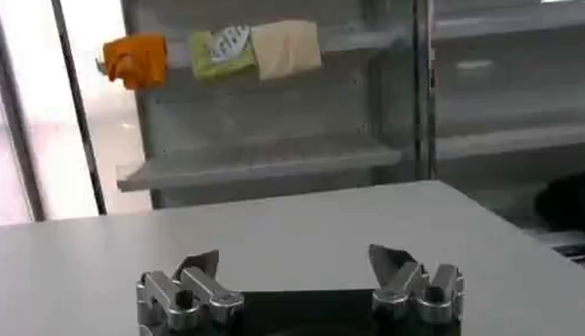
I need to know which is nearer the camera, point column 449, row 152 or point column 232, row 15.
When point column 449, row 152 and point column 232, row 15 are compared by distance to the camera, the closer is point column 449, row 152.
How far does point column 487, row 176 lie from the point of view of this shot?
Point column 487, row 176 sits 158.5 centimetres from the camera.
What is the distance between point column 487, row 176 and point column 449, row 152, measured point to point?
From point column 487, row 176 to point column 449, row 152 it is 52.0 centimetres.
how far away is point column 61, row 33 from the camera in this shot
The depth at point column 61, row 33 is 102.0 centimetres.
